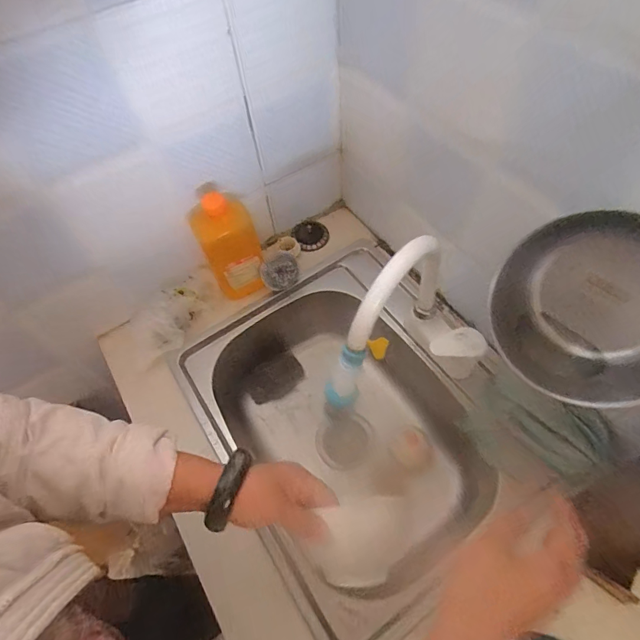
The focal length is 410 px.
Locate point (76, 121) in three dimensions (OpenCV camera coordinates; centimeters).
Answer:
(-28.2, -23.0, 47.1)

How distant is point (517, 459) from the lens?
55.2 centimetres

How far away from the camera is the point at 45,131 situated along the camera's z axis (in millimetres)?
464

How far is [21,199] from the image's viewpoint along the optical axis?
0.504 m

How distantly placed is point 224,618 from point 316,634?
11.1 cm

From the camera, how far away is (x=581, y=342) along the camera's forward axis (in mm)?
413

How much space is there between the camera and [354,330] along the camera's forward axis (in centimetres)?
42.4

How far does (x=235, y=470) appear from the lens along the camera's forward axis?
1.210ft

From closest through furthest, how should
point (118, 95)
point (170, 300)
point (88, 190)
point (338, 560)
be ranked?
1. point (338, 560)
2. point (118, 95)
3. point (88, 190)
4. point (170, 300)

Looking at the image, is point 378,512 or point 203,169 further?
point 203,169

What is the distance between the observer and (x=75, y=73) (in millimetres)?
428

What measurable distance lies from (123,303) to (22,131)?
28.1cm

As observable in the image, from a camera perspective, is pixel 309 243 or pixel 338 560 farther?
pixel 309 243

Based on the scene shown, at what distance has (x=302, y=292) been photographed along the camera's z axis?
28.76 inches

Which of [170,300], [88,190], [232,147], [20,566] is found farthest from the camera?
[170,300]

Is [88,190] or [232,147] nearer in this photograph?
[88,190]

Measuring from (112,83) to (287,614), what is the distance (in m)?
0.655

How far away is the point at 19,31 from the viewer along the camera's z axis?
1.220ft

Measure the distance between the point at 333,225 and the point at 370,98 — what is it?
0.239 metres

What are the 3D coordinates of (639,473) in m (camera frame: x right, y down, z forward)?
(0.353, 0.170, 0.448)

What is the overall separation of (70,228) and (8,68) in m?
0.202

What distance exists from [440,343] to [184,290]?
426 millimetres

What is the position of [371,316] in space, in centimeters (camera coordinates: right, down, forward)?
(5.3, -0.4, 41.8)
